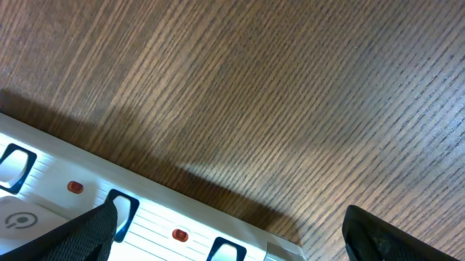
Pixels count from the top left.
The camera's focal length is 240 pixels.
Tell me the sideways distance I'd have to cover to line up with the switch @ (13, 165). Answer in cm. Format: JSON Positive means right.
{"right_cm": -10.4}

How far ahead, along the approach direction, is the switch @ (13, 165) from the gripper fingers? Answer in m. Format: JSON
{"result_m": 0.022}

